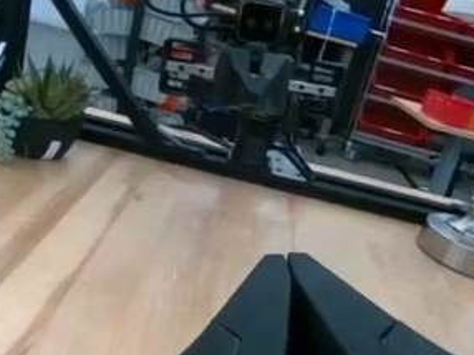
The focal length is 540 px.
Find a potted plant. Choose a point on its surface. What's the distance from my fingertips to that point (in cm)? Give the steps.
Where the fingertips would meet: pixel (282, 274), depth ≈ 10.9 cm
Potted plant: pixel (32, 123), depth ≈ 61.1 cm
Forward = object depth - fingertip depth = 61.1 - 10.9 = 50.2 cm
Right of the fingertips ≈ -23.5 cm
Down from the fingertips ≈ -8.5 cm
Total distance = √(forward² + right² + down²) = √(50.2² + (-23.5)² + (-8.5)²) = 56.1 cm
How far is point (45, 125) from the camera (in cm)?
61.7
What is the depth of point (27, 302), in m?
0.386
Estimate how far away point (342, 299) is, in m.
0.082
